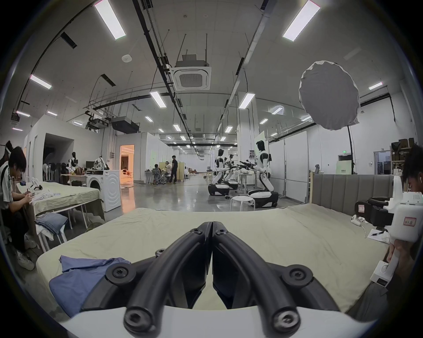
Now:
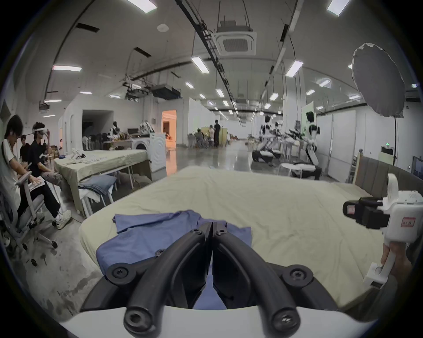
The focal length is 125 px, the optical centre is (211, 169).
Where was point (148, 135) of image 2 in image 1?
[101, 172]
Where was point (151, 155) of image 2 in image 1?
[105, 193]
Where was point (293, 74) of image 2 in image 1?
[245, 106]
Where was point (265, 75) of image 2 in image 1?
[220, 109]
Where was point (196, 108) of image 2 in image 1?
[154, 143]
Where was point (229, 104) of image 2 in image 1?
[186, 139]
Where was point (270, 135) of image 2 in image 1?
[224, 167]
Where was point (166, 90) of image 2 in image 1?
[125, 123]
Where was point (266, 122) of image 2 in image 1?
[220, 155]
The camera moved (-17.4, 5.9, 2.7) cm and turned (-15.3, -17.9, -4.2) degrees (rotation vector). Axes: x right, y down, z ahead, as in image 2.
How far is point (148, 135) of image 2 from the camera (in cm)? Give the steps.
Match in image 1: (101, 172)
Lens distortion: too large to triangulate
Depth by eye ≈ 229.0 cm
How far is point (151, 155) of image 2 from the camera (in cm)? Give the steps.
Match in image 1: (105, 193)
Lens distortion: too large to triangulate
Depth by eye ≈ 235.0 cm
